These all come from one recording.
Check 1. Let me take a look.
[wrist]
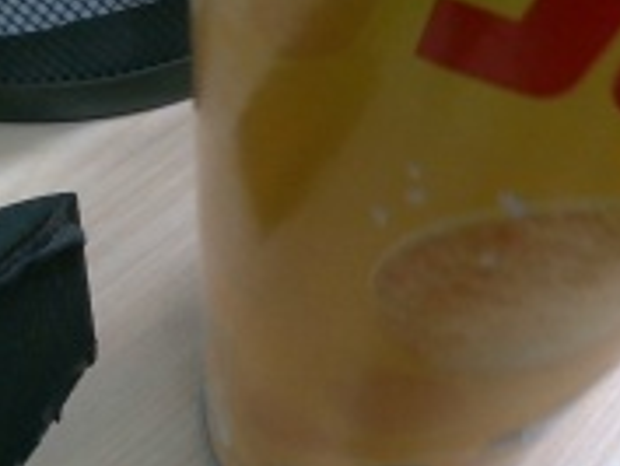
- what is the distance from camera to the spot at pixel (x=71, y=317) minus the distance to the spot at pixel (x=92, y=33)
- Approximately -105 mm.
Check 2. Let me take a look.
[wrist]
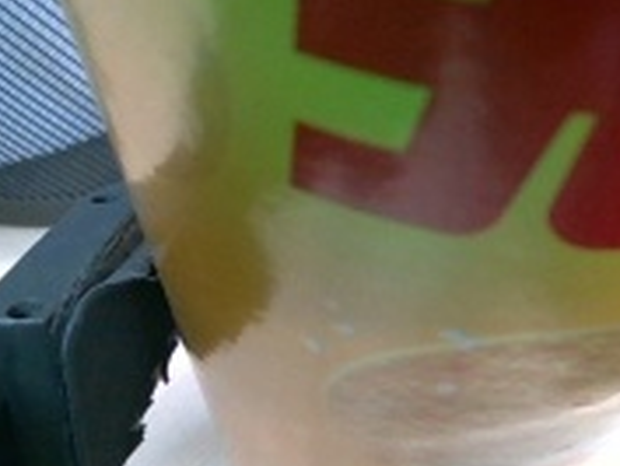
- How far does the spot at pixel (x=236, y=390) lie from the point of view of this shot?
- Approximately 84 mm.
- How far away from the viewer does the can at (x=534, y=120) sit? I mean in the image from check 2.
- Approximately 39 mm.
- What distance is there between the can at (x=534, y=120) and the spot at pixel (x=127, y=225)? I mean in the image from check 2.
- Approximately 61 mm.
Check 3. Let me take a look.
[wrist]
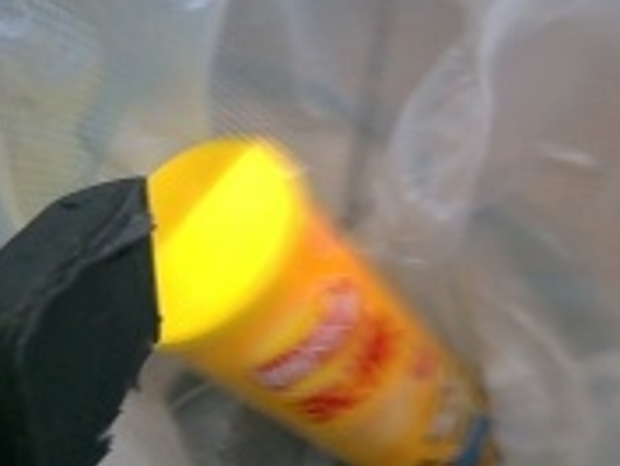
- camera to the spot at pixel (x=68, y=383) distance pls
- Approximately 77 mm.
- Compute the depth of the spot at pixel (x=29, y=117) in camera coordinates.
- Approximately 221 mm.
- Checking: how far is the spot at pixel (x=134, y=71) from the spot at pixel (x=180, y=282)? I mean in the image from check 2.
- Approximately 28 mm.
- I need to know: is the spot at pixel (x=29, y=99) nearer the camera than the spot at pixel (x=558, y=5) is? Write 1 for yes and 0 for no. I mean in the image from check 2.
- 0
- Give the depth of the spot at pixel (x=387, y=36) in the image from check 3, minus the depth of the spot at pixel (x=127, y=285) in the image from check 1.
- 64 mm.
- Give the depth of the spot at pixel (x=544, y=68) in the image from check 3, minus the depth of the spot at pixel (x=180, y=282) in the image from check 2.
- 167 mm.
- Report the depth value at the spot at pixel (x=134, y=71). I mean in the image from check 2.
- Approximately 49 mm.
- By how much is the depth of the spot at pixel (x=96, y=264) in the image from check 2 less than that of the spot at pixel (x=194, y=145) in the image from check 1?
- 132 mm.
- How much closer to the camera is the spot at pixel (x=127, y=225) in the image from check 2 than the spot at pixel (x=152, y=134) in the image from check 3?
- 160 mm.
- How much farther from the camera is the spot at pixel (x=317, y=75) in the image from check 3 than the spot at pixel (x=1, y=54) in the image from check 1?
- 71 mm.
